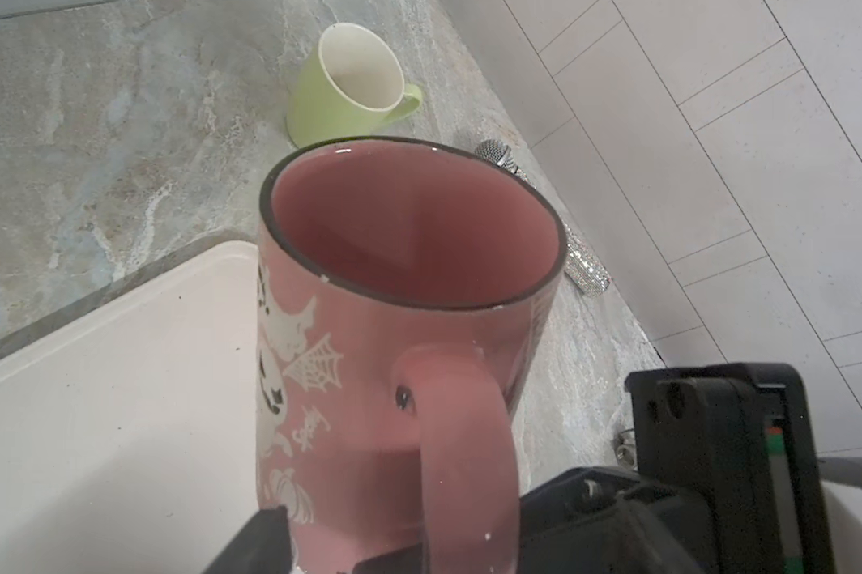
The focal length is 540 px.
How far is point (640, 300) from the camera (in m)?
0.806
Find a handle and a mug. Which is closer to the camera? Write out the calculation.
Handle: at (448, 389), depth: about 10.8 cm
Mug: at (372, 85), depth: about 49.5 cm
Compare the depths: 10.8 < 49.5
Closer: handle
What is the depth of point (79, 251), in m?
0.376
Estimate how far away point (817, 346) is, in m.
0.684
